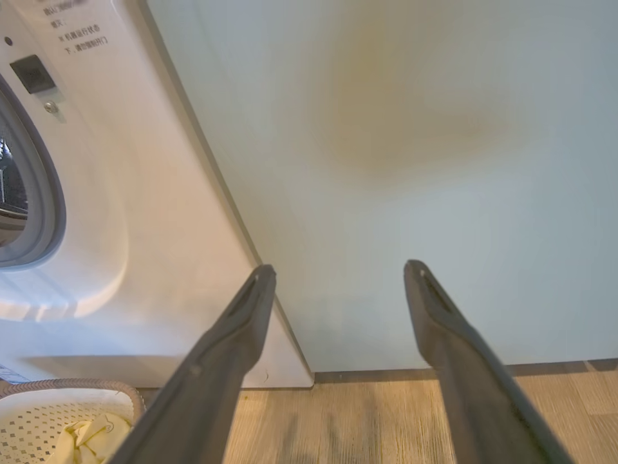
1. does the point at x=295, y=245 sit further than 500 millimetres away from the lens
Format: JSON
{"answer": false}
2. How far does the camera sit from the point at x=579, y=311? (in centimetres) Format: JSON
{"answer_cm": 29.8}
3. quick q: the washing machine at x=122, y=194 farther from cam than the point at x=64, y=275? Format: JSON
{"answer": false}
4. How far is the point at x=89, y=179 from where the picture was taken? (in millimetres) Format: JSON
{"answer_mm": 275}
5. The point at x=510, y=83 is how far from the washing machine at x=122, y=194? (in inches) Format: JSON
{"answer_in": 11.1}
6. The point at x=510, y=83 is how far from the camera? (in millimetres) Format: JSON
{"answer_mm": 172}
